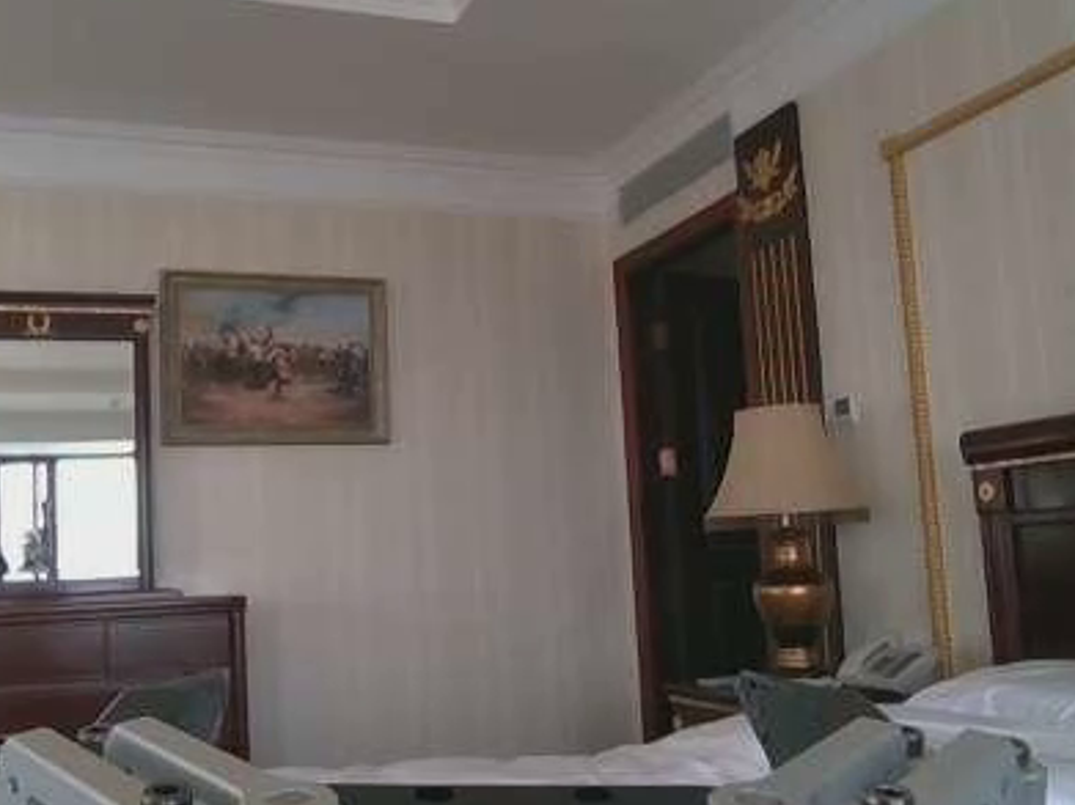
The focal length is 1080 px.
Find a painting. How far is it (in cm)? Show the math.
Location: (273, 361)
Endpoints: (163, 358), (386, 358)
Apparent span = 386 - 163 = 223 px
Physical span: about 77.6 cm
Depth = focal length * physical span / apparent span = 1080 * 77.6 / 223 = 375.8 cm
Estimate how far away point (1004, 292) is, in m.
2.46
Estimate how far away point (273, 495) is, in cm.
368.7
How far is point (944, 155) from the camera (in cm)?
262.9
